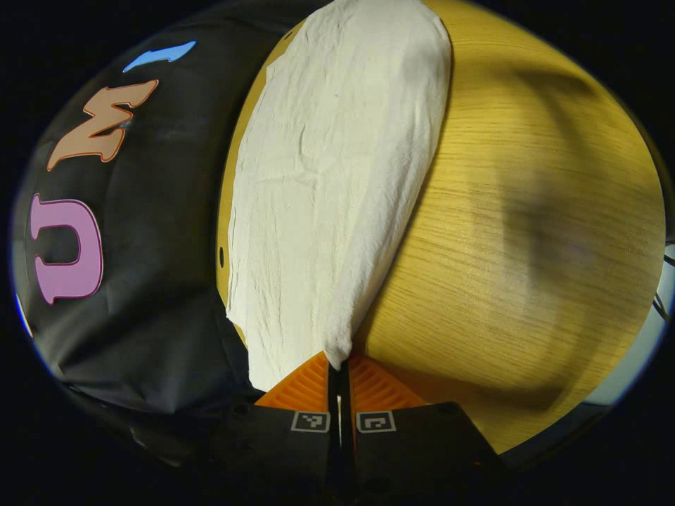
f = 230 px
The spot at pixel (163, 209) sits 44 centimetres from the camera.
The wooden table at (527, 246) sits 5 centimetres from the camera.
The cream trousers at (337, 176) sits 13 centimetres from the camera.
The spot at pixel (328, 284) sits 13 centimetres from the camera.
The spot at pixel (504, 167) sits 6 centimetres from the camera.
